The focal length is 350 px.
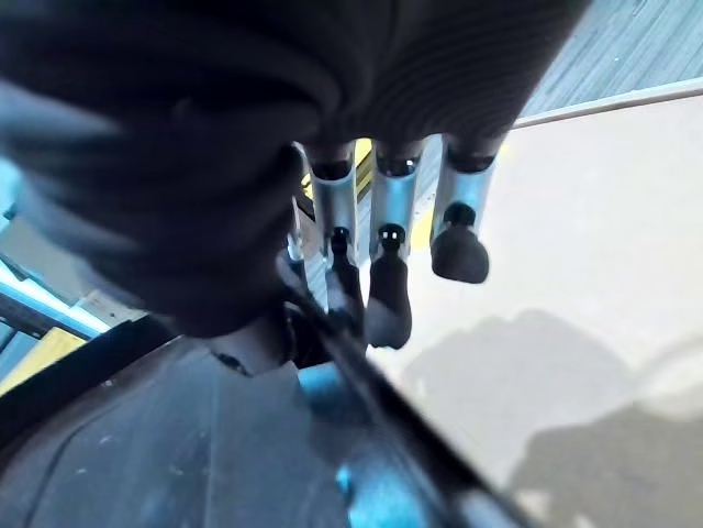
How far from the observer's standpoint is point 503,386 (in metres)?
0.20

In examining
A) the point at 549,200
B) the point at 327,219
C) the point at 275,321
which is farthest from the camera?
the point at 549,200

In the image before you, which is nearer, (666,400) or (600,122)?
(666,400)

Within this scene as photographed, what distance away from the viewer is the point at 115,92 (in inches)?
1.65

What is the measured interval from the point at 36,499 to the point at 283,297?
0.369 ft

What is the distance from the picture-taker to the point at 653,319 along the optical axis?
6.53 inches

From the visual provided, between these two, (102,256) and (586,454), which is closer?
(102,256)

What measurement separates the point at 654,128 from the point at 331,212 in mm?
234

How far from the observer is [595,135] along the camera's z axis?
25.3cm

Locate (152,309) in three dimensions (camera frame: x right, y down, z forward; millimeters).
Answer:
(-37, 5, 71)

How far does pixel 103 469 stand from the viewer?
121mm

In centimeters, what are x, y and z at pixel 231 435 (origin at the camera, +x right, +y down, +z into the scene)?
(-4.8, 7.2, 16.6)

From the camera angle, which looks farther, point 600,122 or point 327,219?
point 600,122

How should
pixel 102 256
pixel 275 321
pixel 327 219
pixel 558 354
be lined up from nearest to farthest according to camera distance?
pixel 102 256 < pixel 275 321 < pixel 327 219 < pixel 558 354

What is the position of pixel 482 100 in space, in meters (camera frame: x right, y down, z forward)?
(0.034, -0.041, 0.079)

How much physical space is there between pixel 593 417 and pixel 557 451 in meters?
0.02

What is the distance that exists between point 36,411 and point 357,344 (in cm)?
12.6

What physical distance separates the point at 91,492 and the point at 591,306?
241 millimetres

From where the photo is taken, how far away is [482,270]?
0.13 metres

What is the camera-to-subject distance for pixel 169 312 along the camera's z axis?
70 millimetres

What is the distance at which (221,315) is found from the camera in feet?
0.25

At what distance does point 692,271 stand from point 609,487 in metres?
0.11

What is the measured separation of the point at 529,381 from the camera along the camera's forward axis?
0.19 metres
